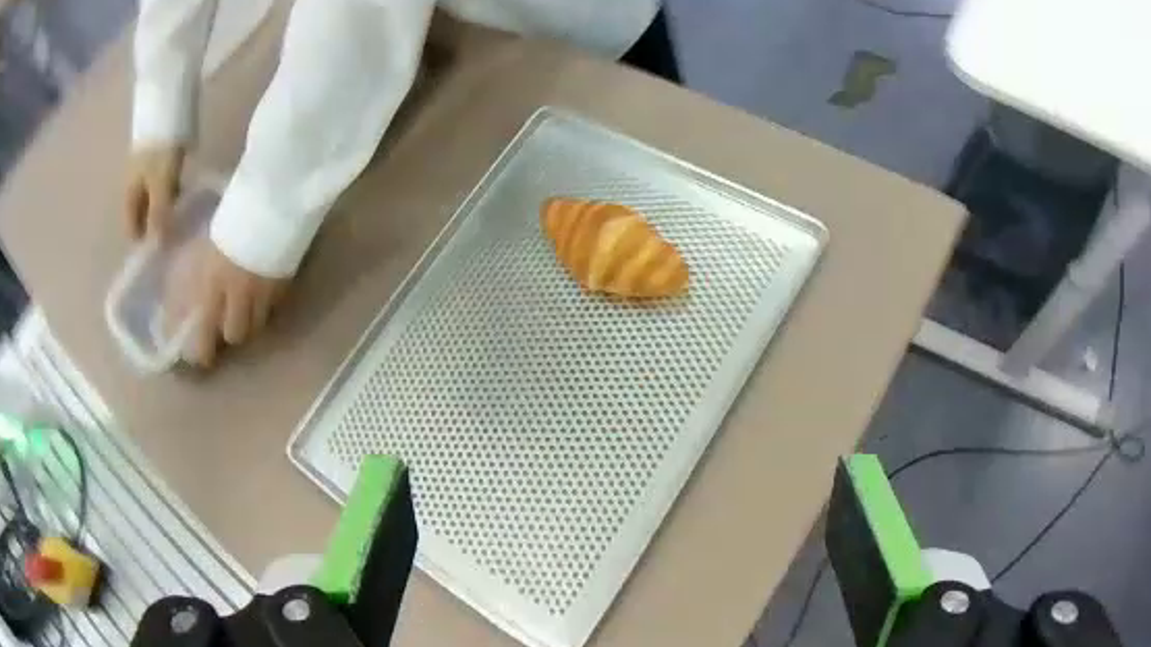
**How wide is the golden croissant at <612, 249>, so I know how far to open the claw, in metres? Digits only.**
0.074

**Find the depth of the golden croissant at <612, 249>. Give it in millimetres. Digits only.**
597

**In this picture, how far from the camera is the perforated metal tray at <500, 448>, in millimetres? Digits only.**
583

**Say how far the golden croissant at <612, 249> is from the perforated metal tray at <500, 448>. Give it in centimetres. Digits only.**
18.3

